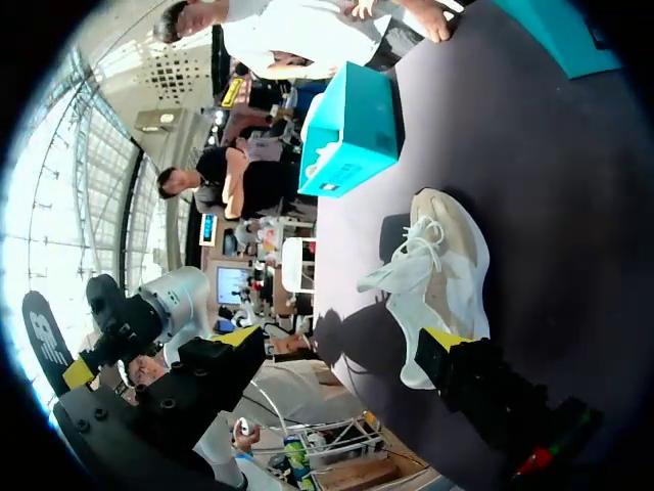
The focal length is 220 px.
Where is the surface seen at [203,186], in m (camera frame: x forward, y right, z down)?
(1.171, -0.911, -0.430)

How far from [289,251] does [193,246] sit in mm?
6212

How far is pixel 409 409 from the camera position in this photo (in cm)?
34.3

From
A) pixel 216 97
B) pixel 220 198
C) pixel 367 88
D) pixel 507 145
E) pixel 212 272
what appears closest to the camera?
pixel 507 145

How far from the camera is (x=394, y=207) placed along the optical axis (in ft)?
1.495

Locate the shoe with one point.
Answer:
[439, 271]

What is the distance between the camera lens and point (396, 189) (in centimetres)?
44.8

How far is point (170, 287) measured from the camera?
25.7 centimetres

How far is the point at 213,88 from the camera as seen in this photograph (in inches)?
158.57

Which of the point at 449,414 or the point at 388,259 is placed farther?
the point at 388,259

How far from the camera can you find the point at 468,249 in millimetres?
238

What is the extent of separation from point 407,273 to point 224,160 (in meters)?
1.394

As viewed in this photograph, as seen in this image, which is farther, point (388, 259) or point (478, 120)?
point (388, 259)

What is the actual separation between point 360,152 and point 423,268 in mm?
307

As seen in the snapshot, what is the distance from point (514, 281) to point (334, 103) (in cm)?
70.6

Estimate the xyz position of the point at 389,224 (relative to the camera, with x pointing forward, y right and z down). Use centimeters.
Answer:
(47.0, 10.8, -6.0)

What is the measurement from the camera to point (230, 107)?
14.362ft

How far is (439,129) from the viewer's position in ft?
1.060
